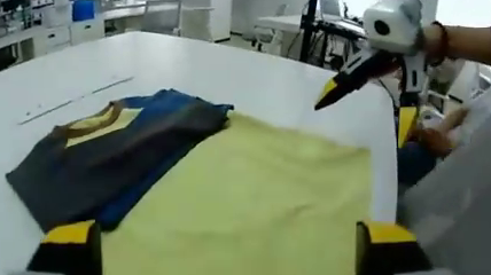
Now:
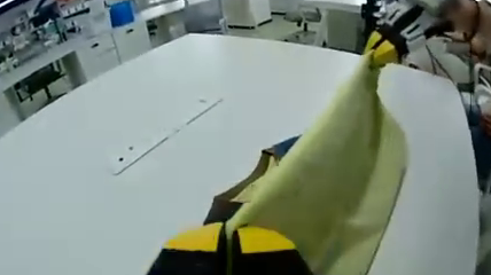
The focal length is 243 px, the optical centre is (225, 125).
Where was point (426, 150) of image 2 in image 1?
[331, 134]
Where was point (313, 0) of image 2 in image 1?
[269, 20]
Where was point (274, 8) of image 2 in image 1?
[234, 28]
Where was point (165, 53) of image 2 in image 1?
[105, 43]
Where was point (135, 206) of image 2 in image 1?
[23, 147]
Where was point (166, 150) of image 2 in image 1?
[67, 110]
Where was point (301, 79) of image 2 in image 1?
[215, 69]
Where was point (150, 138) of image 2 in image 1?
[59, 100]
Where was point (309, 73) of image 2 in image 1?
[226, 66]
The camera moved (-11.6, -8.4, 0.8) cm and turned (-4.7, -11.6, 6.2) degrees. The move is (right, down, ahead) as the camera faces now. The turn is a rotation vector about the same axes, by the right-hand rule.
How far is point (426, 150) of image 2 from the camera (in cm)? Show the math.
In image 1: (331, 134)
Lens distortion: too large to triangulate
Depth ≈ 32.5 cm
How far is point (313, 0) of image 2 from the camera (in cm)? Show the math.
In image 1: (269, 20)
Lens distortion: too large to triangulate
Depth ≈ 196.5 cm
